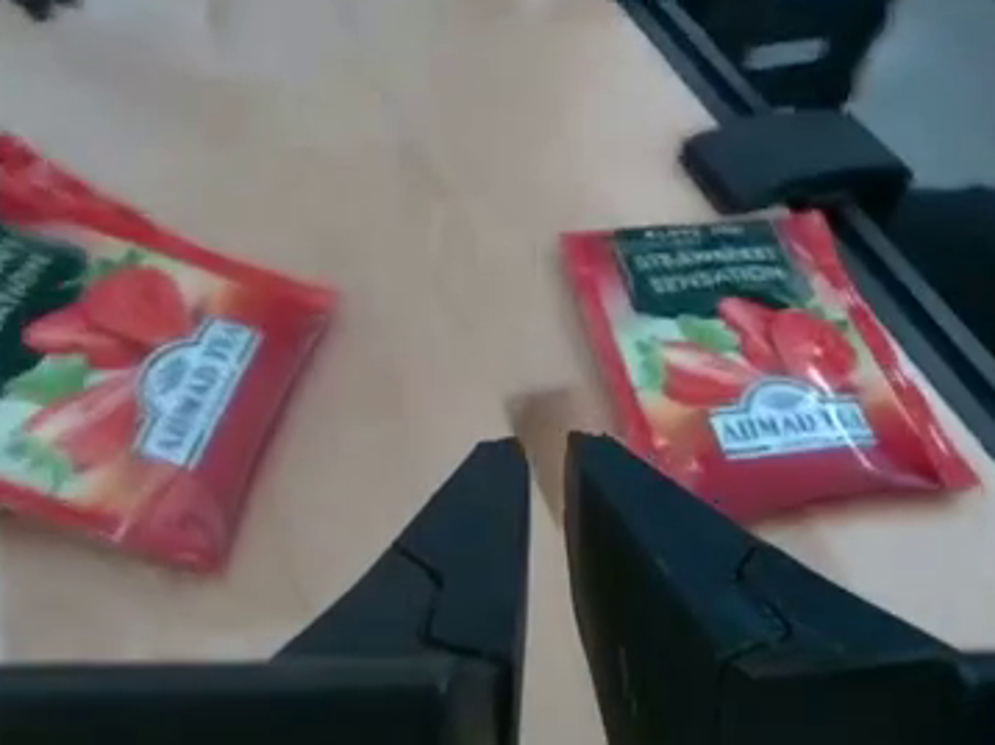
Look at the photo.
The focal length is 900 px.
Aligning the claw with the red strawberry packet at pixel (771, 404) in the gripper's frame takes 5.2 cm right and 2.4 cm down.
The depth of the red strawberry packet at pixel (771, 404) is 17.7 cm.
